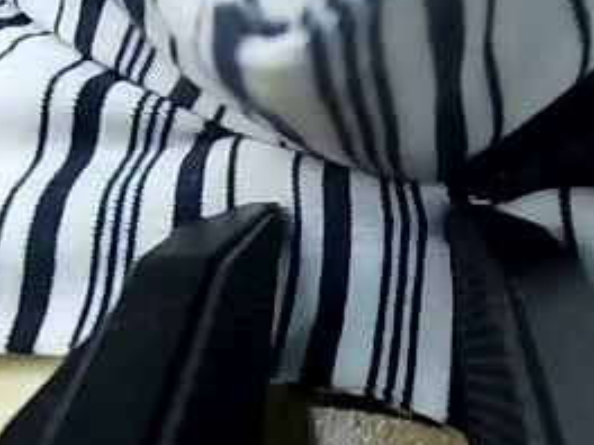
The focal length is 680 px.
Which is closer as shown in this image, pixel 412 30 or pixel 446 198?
pixel 412 30

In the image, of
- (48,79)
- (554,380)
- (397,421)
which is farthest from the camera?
(48,79)

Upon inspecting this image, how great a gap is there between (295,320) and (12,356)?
0.04 meters

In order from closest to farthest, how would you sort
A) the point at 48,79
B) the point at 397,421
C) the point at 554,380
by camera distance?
the point at 554,380 → the point at 397,421 → the point at 48,79

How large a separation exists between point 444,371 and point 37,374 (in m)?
0.06

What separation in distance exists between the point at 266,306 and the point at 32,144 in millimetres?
52

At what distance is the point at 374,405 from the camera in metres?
0.10

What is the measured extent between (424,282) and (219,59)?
4.4cm

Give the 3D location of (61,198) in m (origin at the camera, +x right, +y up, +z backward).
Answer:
(-0.036, 0.004, -0.110)

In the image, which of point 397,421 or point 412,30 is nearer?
point 412,30

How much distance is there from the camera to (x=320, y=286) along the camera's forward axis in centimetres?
9.9

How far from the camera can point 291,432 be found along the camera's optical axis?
0.315 ft

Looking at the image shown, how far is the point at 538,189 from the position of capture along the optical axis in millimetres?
93

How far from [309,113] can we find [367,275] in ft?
0.10

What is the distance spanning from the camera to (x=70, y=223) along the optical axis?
108mm

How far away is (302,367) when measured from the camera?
9.7cm

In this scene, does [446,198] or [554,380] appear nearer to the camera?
[554,380]

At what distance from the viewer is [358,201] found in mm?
102

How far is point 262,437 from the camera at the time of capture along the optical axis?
8.9 cm

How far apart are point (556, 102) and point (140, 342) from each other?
56 millimetres

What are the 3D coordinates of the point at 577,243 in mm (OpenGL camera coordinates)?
(39, -3, -91)

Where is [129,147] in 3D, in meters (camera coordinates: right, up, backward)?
(-0.027, 0.012, -0.114)

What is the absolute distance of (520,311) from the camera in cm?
6.7
